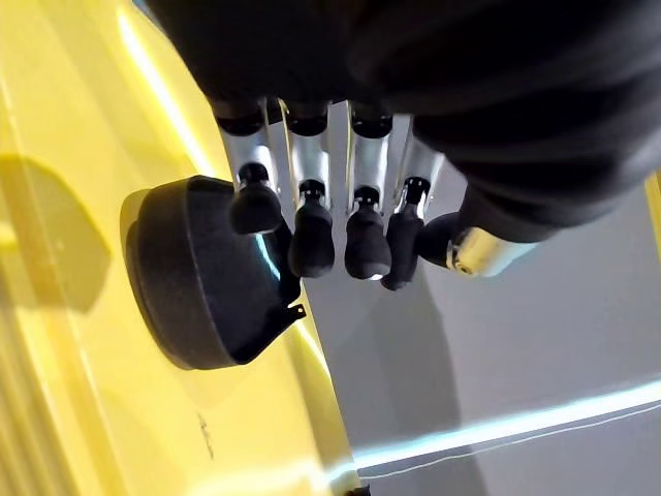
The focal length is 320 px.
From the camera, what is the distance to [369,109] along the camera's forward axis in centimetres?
10.7

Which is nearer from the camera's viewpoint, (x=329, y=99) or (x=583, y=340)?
(x=329, y=99)

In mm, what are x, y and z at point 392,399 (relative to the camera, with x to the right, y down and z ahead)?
(146, 349, 837)

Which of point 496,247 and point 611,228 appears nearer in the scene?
point 496,247

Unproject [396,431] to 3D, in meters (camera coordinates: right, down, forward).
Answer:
(0.154, 0.432, 0.837)

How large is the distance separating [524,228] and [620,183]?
0.088ft

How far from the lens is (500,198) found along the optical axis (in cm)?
8.0

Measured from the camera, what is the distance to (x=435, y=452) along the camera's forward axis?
0.826 m

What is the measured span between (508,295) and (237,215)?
82.7 cm

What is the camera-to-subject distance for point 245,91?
0.301 ft

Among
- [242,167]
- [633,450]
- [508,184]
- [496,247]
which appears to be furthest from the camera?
[633,450]

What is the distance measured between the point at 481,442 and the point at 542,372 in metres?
0.234

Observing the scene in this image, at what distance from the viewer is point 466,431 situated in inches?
32.15

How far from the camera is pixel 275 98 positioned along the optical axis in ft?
0.312

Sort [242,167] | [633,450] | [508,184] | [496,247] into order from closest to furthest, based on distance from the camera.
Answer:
[508,184]
[496,247]
[242,167]
[633,450]

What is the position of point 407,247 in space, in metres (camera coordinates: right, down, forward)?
(0.030, -0.008, 0.138)

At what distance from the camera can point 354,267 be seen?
127 mm

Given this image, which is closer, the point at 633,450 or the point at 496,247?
the point at 496,247

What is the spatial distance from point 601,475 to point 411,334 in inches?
22.75

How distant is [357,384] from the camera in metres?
0.846

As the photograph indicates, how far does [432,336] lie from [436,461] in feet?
1.056

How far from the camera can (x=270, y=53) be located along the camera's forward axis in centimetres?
7.5
